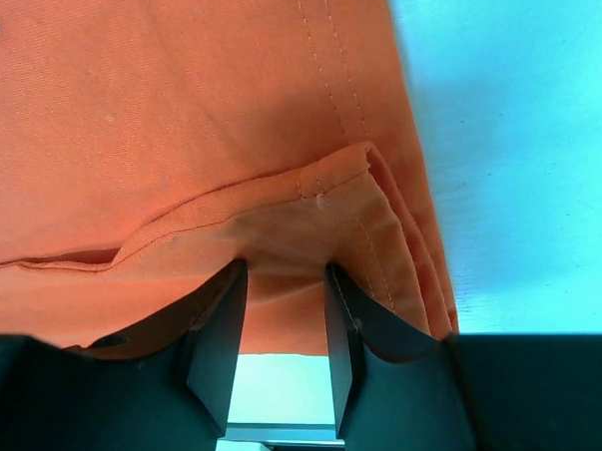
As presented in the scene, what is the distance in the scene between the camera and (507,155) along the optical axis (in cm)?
10.9

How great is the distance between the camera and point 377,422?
2.51 inches

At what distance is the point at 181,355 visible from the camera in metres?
0.07

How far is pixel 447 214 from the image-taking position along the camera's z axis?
0.13 meters

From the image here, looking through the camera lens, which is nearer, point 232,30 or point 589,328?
point 232,30

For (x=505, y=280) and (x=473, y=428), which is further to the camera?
(x=505, y=280)

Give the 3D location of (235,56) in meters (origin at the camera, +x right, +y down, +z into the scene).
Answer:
(-0.017, -0.044, 0.101)

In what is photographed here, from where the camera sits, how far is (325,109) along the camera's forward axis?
4.26 inches

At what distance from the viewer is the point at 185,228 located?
0.14 meters

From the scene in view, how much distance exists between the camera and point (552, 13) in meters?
0.08

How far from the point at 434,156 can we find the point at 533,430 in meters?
0.09

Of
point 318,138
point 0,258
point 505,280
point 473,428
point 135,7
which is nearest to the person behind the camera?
point 473,428

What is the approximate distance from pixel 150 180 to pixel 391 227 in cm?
8.3

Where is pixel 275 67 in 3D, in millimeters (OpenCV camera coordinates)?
(-7, -41, 101)

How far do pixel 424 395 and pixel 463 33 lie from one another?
81 millimetres

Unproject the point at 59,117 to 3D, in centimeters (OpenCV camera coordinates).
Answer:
(-7.5, -3.4, 12.1)

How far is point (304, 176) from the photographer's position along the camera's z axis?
11.9 cm

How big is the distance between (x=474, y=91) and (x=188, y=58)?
0.07 meters

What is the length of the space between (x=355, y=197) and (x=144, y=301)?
0.399 ft

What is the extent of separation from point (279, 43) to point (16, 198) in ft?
0.40

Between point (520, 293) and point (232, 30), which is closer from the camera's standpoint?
point (232, 30)

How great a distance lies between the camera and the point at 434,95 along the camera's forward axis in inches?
3.93

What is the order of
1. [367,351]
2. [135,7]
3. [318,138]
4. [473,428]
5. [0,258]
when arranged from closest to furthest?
[473,428] < [367,351] < [135,7] < [318,138] < [0,258]
